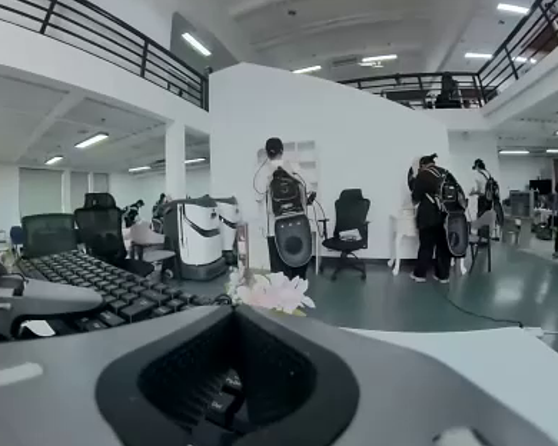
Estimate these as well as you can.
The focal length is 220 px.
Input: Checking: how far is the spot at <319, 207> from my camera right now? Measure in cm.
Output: That's 312.1 centimetres.
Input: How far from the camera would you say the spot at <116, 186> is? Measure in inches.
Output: The camera is 196.0 inches from the spot at <116, 186>.
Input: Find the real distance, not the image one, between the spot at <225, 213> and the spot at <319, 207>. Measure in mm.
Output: About 1366 millimetres.
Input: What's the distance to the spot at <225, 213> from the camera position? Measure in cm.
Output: I'd say 308.0 centimetres.
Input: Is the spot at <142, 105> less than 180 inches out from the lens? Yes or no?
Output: yes
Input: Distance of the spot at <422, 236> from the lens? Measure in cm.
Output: The spot at <422, 236> sits about 245.5 centimetres away.
